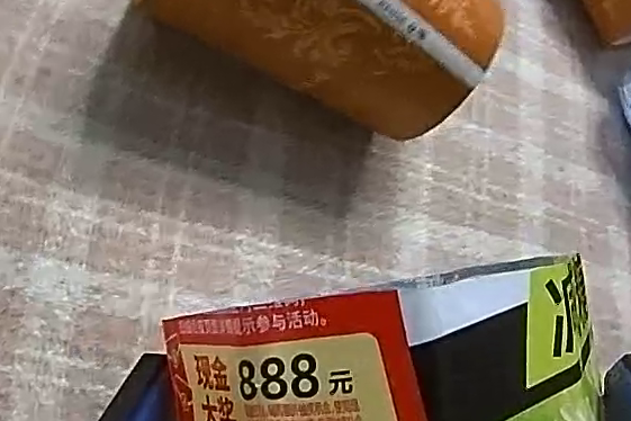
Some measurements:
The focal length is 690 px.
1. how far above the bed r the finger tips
about 4.6 centimeters
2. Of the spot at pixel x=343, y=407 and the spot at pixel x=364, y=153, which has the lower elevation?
the spot at pixel x=364, y=153
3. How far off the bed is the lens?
about 15.8 centimeters
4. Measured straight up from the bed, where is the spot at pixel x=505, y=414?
about 8.7 centimeters
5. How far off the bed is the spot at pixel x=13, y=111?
about 0.0 centimeters
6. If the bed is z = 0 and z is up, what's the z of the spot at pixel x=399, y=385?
about 8.5 centimeters
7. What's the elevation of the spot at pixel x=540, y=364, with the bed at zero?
about 8.8 centimeters
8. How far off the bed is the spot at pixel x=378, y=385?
about 8.4 centimeters
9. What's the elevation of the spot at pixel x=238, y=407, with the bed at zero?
about 6.8 centimeters
